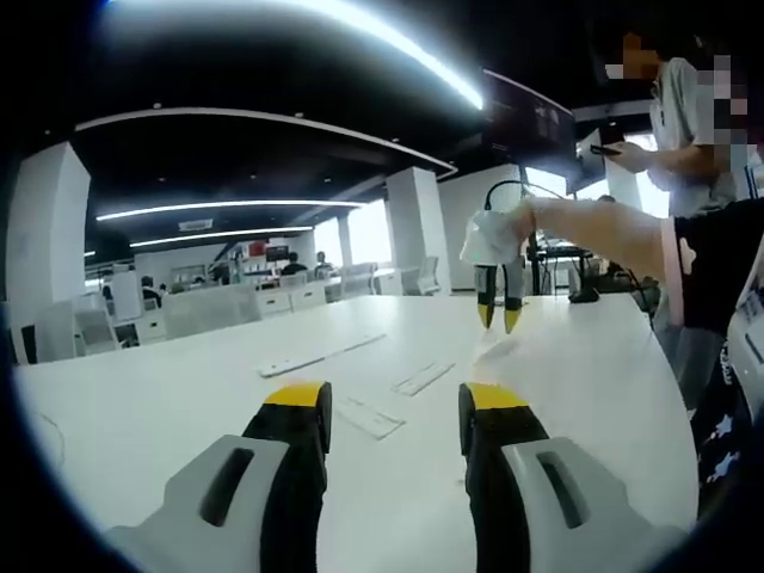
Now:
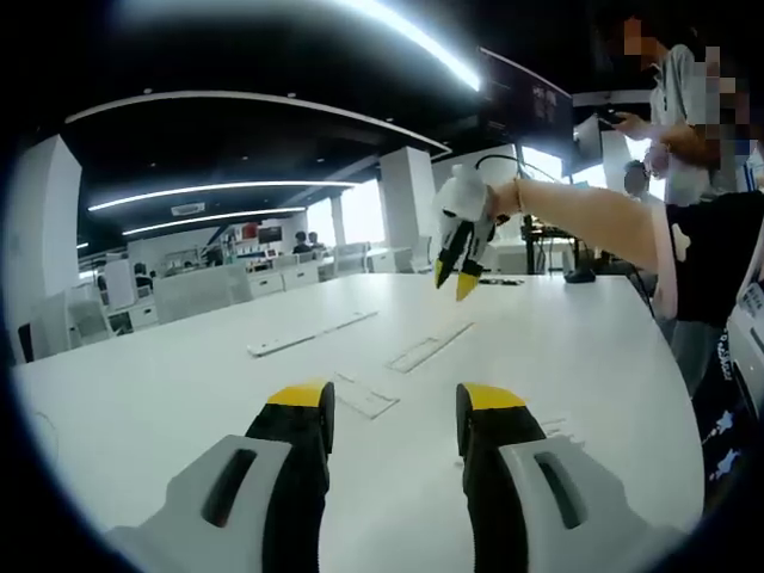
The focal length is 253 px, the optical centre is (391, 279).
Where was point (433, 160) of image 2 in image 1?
[439, 180]
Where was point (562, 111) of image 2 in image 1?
[565, 128]
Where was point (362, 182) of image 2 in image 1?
[369, 202]
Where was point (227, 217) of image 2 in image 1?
[235, 235]
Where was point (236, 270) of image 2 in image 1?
[244, 289]
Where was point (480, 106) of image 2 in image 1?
[484, 126]
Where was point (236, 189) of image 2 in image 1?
[244, 207]
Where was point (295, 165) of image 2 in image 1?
[302, 184]
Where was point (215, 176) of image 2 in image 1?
[223, 193]
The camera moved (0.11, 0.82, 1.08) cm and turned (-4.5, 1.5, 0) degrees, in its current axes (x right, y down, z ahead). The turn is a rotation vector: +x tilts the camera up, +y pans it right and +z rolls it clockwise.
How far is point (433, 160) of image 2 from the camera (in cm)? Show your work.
Same point in image 1: (439, 180)
Lens distortion: too large to triangulate
Estimated depth: about 485.7 cm
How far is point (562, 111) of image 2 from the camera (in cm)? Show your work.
Same point in image 1: (565, 128)
Lens distortion: too large to triangulate
Estimated depth: about 71.2 cm
